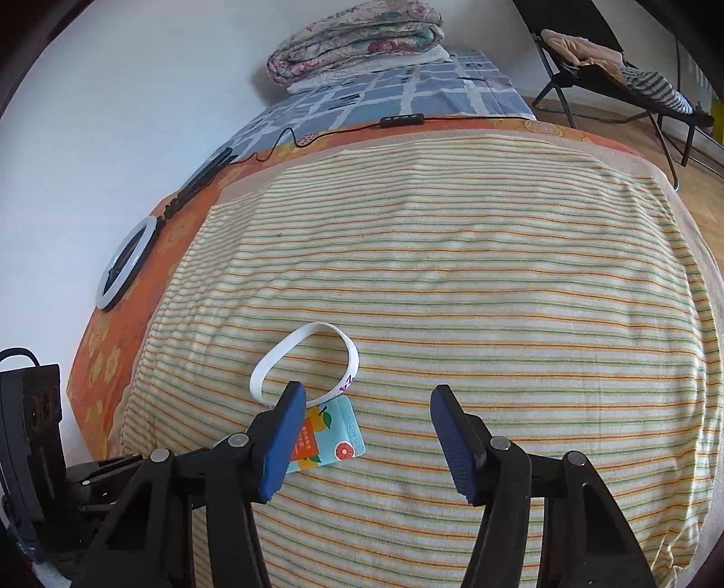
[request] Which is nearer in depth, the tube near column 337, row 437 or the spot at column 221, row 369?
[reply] the tube near column 337, row 437
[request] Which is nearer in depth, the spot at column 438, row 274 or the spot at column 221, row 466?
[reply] the spot at column 221, row 466
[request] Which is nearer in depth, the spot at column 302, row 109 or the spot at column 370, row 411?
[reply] the spot at column 370, row 411
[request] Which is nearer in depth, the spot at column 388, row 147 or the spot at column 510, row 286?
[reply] the spot at column 510, row 286
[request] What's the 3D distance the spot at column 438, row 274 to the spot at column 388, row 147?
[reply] around 18.8 centimeters
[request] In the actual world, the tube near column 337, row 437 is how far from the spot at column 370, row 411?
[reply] around 2.4 centimeters
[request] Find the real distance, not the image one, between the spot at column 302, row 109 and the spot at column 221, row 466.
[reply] around 90.8 centimeters
